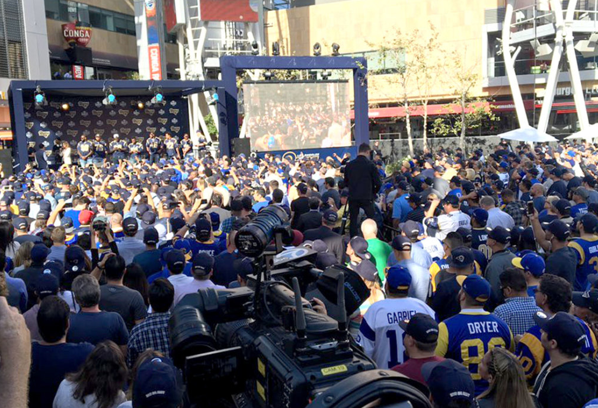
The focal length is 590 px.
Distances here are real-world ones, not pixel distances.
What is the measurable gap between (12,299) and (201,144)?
893 inches

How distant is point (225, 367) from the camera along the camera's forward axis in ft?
8.42

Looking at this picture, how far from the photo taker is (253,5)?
37.1 m

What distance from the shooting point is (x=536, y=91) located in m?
39.1

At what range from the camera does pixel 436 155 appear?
2219 centimetres

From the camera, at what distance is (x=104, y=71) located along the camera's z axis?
4186 cm

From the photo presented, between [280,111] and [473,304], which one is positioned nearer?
[473,304]

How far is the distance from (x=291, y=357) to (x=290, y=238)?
2.75 ft

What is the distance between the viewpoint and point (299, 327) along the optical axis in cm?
215

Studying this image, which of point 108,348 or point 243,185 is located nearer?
point 108,348

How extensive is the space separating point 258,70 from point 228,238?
799 inches

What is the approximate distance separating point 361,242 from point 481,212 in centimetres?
195

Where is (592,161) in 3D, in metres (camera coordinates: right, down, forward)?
(7.68, -1.11, 15.35)

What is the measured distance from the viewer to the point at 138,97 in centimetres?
2855

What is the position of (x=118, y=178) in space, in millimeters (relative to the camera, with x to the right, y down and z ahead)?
(-4601, -641, 14908)

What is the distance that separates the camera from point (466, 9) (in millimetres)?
39821

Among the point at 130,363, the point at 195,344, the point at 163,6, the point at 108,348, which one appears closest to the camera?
the point at 195,344

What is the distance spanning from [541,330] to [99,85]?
22852 mm

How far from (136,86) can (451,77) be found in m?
22.5

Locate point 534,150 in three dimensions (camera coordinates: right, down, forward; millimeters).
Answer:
(7493, -1685, 18674)

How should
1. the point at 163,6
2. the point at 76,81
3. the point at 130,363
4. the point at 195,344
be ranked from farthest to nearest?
1. the point at 163,6
2. the point at 76,81
3. the point at 130,363
4. the point at 195,344

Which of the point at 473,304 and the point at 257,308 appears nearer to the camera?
the point at 257,308

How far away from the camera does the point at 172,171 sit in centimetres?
1574
